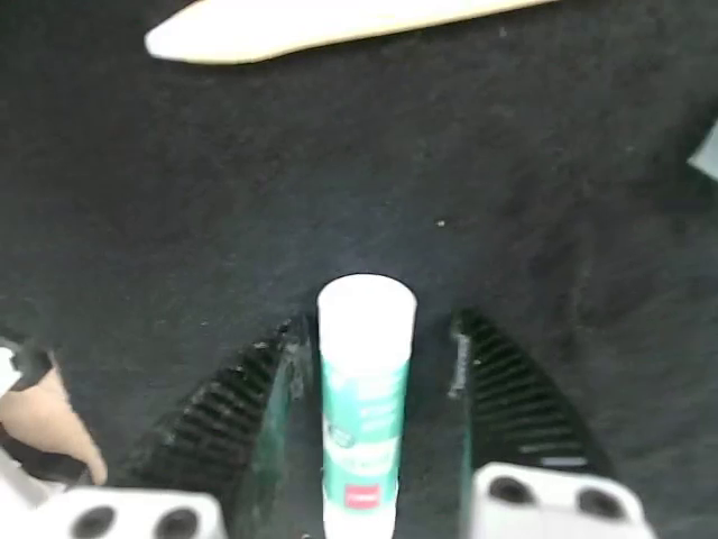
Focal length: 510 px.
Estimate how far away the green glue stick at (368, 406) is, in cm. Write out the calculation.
Physical size ~ 1.9 cm
Opposite edges: (323, 406), (403, 406)
Size in pixels = 403 - 323 = 80 px
Depth = focal length * physical size / size in pixels = 510 * 1.9 / 80 = 12.1 cm
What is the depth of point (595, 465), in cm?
8.2
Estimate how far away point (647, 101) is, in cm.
9.4
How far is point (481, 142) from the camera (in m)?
0.100
